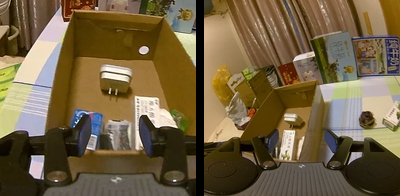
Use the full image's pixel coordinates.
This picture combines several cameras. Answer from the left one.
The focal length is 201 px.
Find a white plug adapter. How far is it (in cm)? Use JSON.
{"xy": [114, 80], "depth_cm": 38.0}
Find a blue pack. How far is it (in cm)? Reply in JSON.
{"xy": [96, 122], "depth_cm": 31.7}
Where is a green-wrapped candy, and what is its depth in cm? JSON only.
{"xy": [178, 119], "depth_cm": 31.6}
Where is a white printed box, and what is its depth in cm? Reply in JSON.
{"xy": [146, 108], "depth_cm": 29.9}
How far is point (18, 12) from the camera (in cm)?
150.8
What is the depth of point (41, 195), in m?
0.050
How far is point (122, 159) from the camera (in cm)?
18.3
